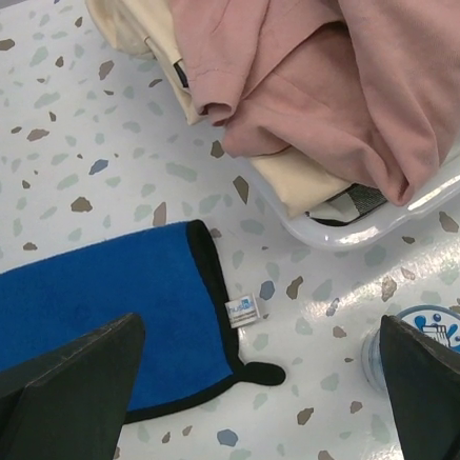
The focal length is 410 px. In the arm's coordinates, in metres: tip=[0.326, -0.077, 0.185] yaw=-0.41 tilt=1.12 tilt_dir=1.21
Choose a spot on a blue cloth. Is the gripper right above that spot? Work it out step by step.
Blue cloth: at (17, 315)
Going straight down, the gripper lands at: (290, 349)
Gap right in the picture ≈ -0.220 m
Gap up in the picture ≈ 0.027 m
Picture right, in the arm's axes = (cos(yaw), sin(yaw)) = (cos(-0.41), sin(-0.41)) = (0.917, -0.399)
Picture up, in the arm's axes = (-sin(yaw), cos(yaw)) = (0.399, 0.917)
Move = gap right × picture right + gap up × picture up = -0.220 × (0.917, -0.399) + 0.027 × (0.399, 0.917) = (-0.191, 0.113) m
Goal = tip + move = (0.326, -0.077) + (-0.191, 0.113) = (0.135, 0.036) m
Distance to move = √((-0.191)² + 0.113²) = 0.222 m
Lined up (within 0.02 m)? 0.222 ≥ 0.02, so no
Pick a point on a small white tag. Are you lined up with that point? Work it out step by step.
Small white tag: at (244, 313)
Going straight down, the gripper lands at: (290, 349)
Gap right in the picture ≈ -0.035 m
Gap up in the picture ≈ 0.027 m
Picture right, in the arm's axes = (cos(yaw), sin(yaw)) = (cos(-0.41), sin(-0.41)) = (0.917, -0.399)
Picture up, in the arm's axes = (-sin(yaw), cos(yaw)) = (0.399, 0.917)
Move = gap right × picture right + gap up × picture up = -0.035 × (0.917, -0.399) + 0.027 × (0.399, 0.917) = (-0.021, 0.039) m
Goal = tip + move = (0.326, -0.077) + (-0.021, 0.039) = (0.305, -0.038) m
Distance to move = √((-0.021)² + 0.039²) = 0.044 m
Lined up (within 0.02 m)? 0.044 ≥ 0.02, so no
